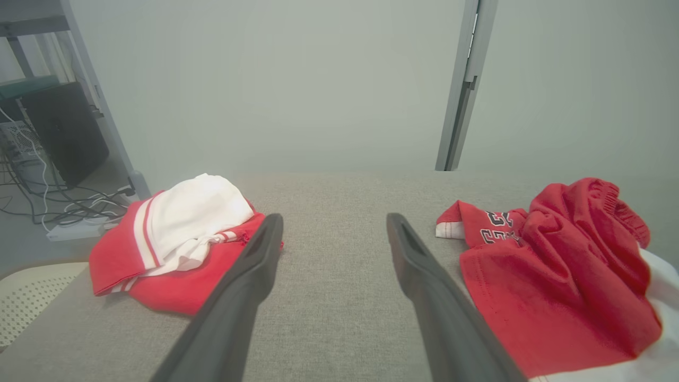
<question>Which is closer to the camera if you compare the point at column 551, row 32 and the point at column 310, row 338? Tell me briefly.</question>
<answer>It looks like the point at column 310, row 338 is nearer.</answer>
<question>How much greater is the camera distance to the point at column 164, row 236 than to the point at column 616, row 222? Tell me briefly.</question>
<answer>Something like 6.3 cm.</answer>
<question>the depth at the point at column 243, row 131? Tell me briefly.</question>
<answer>Somewhere near 75.1 cm.</answer>
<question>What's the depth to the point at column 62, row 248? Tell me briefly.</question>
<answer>90.4 cm.</answer>
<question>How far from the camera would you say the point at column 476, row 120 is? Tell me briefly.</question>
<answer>Approximately 71.5 cm.</answer>
